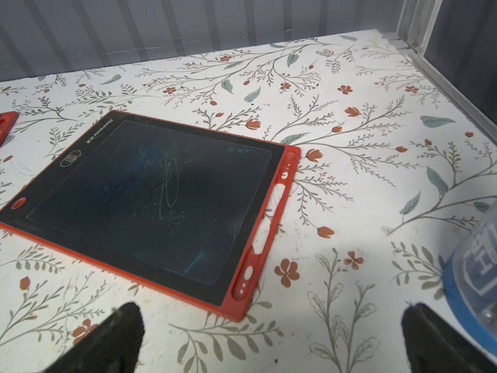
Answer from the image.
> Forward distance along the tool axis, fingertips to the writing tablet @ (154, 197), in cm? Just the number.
12.4
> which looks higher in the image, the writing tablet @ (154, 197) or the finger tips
the writing tablet @ (154, 197)
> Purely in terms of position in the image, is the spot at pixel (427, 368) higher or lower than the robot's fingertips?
lower
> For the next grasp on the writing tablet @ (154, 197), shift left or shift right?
left
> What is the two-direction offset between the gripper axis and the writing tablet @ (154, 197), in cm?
10.3 to the left, then 3.3 down
